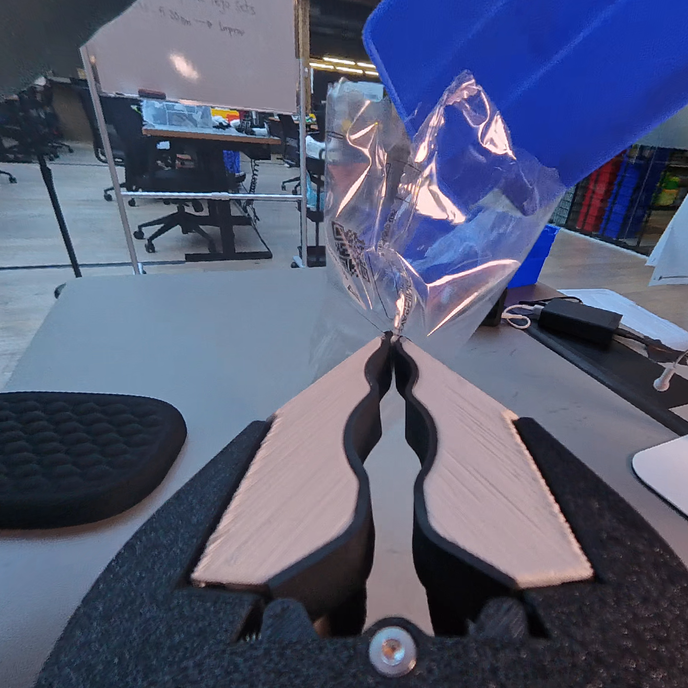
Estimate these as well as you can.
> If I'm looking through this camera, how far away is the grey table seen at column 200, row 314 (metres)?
0.581
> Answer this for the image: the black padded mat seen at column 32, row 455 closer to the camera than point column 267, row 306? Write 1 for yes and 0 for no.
1
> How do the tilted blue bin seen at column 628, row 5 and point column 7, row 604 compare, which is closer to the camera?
tilted blue bin seen at column 628, row 5
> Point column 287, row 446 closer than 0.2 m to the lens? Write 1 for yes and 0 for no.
1
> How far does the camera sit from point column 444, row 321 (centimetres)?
14.8
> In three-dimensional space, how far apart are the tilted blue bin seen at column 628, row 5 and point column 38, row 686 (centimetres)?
20.1
